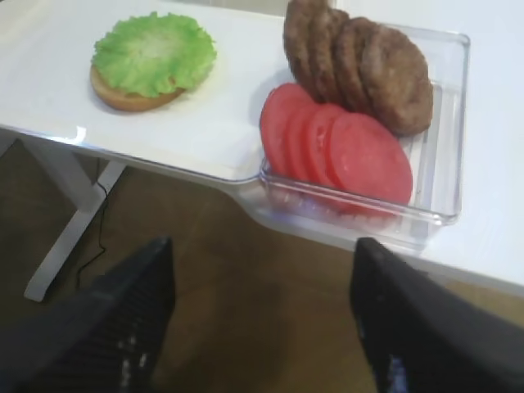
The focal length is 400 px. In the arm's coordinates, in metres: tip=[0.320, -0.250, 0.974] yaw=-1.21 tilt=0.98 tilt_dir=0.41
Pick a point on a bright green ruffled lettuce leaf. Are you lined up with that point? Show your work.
Bright green ruffled lettuce leaf: at (153, 51)
Where the gripper would land, going straight down: (280, 365)
Offset right in the image ≈ -0.117 m
Offset up in the image ≈ 0.284 m
Image right, in the arm's axes = (cos(yaw), sin(yaw)) = (cos(-1.21), sin(-1.21)) = (0.353, -0.936)
Image up, in the arm's axes = (-sin(yaw), cos(yaw)) = (0.936, 0.353)
Move = offset right × image right + offset up × image up = -0.117 × (0.353, -0.936) + 0.284 × (0.936, 0.353) = (0.225, 0.210) m
Target = tip + move = (0.320, -0.250) + (0.225, 0.210) = (0.545, -0.040) m
Length of the move = √(0.225² + 0.210²) = 0.308 m
Lined up (within 0.02 m)? 0.308 ≥ 0.02, so no
